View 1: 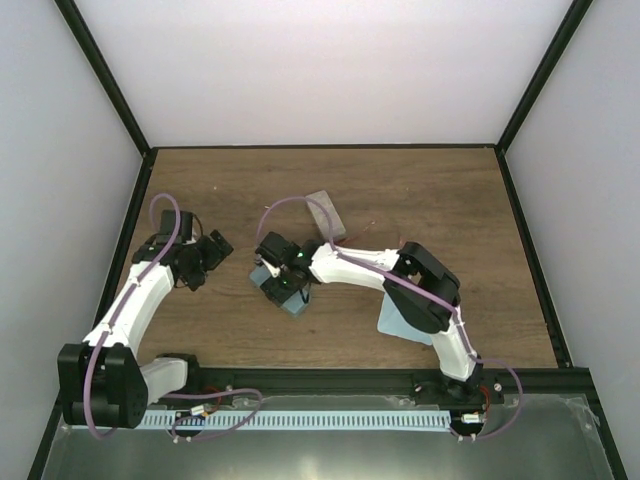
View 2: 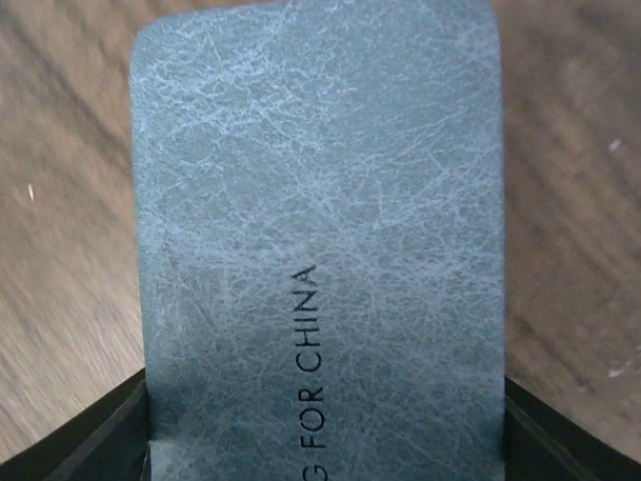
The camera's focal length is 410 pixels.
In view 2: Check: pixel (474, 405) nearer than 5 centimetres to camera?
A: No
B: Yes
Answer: A
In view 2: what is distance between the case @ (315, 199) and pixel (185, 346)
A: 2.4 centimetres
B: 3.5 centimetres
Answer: B
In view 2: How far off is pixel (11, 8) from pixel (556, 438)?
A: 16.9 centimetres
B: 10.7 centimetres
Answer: A
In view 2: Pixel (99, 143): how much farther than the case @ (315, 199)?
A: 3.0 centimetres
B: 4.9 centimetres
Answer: B
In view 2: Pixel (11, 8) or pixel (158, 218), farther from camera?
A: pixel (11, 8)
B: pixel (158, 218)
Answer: A
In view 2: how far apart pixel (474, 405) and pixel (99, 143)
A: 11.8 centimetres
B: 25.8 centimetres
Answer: A
